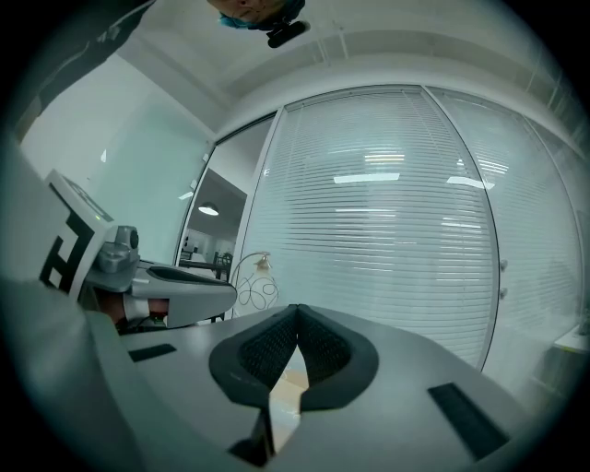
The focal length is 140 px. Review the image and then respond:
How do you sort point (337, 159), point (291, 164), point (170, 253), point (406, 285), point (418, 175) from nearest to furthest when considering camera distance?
point (406, 285)
point (418, 175)
point (337, 159)
point (291, 164)
point (170, 253)

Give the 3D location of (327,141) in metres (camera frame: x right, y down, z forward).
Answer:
(0.168, -0.517, 0.662)

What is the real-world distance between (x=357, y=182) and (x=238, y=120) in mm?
1554

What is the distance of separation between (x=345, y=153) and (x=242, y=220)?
62.2 cm

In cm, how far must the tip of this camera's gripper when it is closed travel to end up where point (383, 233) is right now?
46.9

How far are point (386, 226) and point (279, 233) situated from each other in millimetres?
436

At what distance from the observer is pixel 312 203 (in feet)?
1.952

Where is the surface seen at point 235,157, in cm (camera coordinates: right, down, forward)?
(-78.5, -101.5, 155.6)

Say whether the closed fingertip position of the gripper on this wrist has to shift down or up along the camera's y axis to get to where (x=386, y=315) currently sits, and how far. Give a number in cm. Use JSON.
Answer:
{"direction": "down", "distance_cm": 20.8}

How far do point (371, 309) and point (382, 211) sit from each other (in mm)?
350

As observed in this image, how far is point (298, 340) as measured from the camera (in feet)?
0.316

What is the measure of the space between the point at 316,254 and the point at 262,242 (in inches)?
10.62

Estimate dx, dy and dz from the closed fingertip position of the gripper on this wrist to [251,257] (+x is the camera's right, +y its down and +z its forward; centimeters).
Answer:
(-15.6, 2.4, 37.4)

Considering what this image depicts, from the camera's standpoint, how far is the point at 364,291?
425 mm

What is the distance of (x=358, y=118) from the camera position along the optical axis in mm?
629

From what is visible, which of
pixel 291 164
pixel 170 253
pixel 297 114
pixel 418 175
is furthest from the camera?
pixel 170 253

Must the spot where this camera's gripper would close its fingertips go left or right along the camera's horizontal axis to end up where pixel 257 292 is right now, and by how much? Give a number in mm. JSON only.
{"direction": "left", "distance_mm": 105}

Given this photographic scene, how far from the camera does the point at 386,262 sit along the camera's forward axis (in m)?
0.420

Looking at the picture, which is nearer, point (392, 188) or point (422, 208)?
point (422, 208)

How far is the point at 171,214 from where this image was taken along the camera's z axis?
3.378 ft

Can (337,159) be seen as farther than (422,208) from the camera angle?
Yes

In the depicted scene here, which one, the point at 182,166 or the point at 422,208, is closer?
the point at 422,208

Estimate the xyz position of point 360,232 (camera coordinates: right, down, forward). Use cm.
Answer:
(23.5, -1.3, 48.2)

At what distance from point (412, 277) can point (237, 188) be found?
2.102 m

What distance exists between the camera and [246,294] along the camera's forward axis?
1.224 ft

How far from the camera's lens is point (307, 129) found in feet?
2.486

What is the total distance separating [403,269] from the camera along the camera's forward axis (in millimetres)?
391
